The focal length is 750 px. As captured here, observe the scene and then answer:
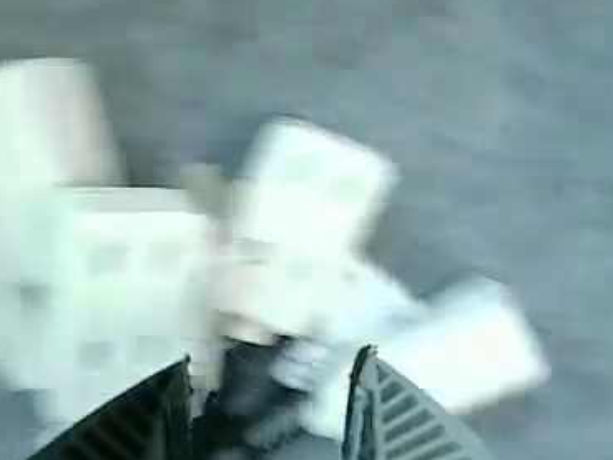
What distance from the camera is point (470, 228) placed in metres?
0.210

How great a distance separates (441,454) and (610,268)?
0.122 metres

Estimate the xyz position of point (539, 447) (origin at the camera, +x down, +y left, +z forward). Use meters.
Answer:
(0.061, -0.065, 0.215)

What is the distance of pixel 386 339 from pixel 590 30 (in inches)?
3.66

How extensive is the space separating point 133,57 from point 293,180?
6.2 centimetres

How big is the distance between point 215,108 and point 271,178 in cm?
3.7

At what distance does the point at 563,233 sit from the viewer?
0.679ft

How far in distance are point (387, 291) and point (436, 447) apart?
3.36 inches

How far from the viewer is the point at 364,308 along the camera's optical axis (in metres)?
0.190

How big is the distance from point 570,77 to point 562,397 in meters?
0.086

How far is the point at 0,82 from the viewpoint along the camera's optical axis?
0.179 m

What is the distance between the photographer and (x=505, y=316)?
17.5 cm

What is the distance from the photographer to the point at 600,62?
201 millimetres

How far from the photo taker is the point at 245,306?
190mm

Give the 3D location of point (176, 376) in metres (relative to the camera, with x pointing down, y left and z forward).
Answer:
(0.025, 0.022, 0.127)

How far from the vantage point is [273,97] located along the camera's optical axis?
20.6 centimetres

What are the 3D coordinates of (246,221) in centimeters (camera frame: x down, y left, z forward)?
(-0.2, 1.5, 18.5)

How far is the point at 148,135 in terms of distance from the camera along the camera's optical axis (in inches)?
8.31
